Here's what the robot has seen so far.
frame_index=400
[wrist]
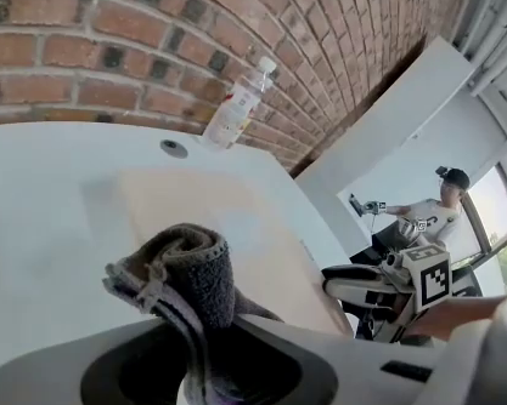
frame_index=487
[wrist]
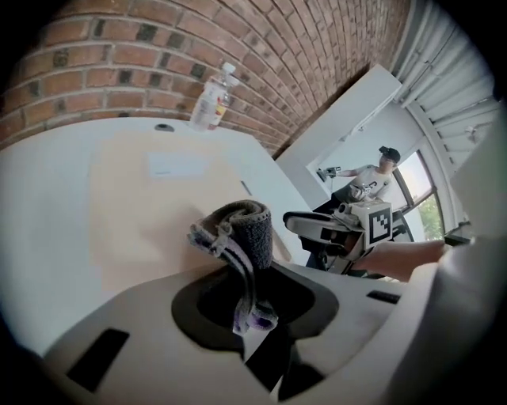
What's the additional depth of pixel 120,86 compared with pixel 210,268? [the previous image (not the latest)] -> About 0.161 meters.
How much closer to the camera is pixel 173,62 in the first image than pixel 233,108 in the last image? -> 0.165 meters.
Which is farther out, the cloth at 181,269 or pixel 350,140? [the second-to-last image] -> Pixel 350,140.
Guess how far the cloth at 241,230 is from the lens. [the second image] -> About 0.075 meters.
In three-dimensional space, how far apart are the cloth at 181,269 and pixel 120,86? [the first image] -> About 0.342 meters.
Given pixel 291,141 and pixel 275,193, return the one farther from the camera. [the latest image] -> Pixel 291,141.
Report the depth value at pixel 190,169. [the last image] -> About 0.257 meters.
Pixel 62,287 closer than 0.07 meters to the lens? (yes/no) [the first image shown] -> No.
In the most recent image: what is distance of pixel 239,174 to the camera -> About 0.357 meters.
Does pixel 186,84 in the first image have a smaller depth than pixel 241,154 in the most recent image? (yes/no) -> Yes.
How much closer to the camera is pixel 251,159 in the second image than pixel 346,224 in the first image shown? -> 0.658 meters.
